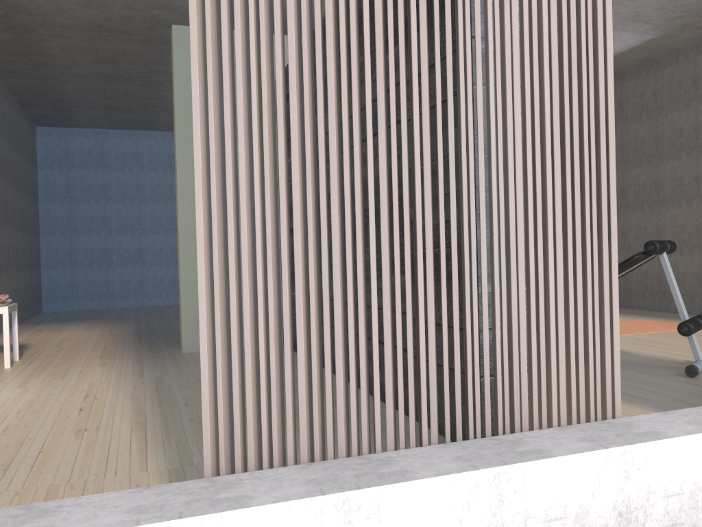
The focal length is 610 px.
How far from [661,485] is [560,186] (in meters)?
0.75

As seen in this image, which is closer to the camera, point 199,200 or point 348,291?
point 199,200

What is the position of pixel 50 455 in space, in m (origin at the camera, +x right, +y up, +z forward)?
(-1.12, -0.71, 2.26)

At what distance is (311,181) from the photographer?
135 cm

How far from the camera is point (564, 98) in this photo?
1.58m

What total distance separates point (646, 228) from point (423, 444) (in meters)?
6.25

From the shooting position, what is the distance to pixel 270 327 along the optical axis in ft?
4.34

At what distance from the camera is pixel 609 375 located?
162 cm

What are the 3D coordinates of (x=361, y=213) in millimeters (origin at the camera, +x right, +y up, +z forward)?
(25, 116, 1402)

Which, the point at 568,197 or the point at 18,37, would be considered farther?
the point at 18,37

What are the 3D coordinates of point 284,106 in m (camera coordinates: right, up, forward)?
(-0.15, 0.35, 1.36)

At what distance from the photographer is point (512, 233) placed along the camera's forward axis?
153 cm

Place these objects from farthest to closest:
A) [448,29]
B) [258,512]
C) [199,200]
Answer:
1. [448,29]
2. [199,200]
3. [258,512]

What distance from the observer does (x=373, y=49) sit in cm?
290

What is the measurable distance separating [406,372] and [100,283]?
7.85 meters

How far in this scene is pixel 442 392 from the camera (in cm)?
235

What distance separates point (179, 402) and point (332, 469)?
1968 millimetres

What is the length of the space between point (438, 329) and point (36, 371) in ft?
9.82

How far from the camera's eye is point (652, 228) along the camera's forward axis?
265 inches

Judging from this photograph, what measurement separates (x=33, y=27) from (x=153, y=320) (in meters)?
3.41

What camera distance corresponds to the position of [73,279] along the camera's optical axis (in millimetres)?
9226

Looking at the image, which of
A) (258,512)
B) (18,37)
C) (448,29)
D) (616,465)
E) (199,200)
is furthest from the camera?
(18,37)
